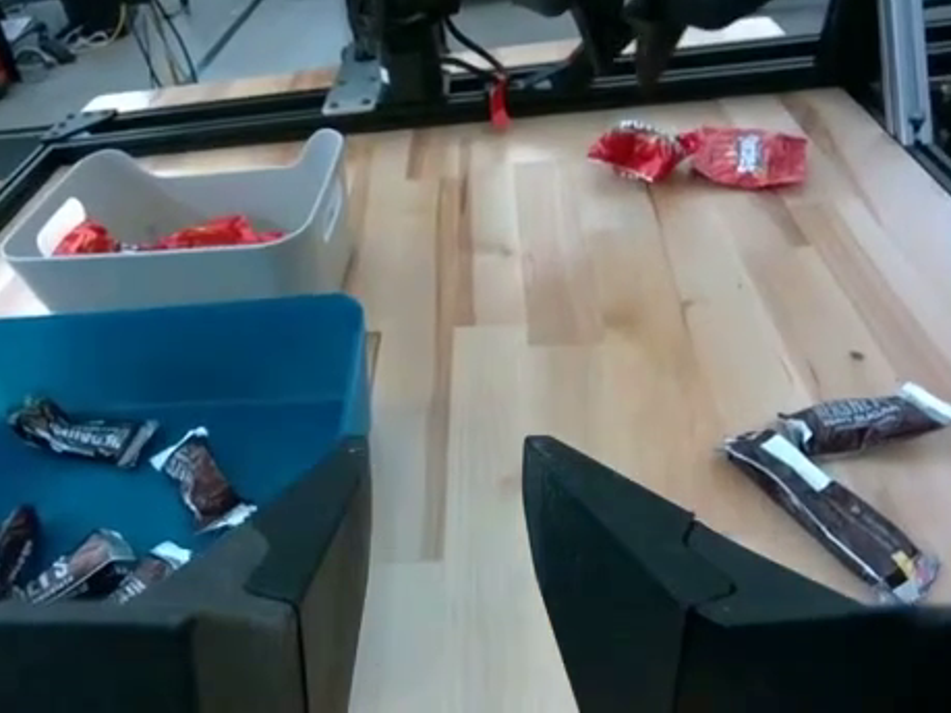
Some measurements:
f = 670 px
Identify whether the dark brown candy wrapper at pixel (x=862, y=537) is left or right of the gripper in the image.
right
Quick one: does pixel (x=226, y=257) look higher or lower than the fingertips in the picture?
higher
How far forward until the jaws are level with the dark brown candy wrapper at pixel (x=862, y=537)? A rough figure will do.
0.12 m
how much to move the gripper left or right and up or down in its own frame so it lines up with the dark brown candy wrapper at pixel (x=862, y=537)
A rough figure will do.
right by 0.18 m / down by 0.10 m
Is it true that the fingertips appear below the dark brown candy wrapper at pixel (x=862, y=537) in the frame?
no
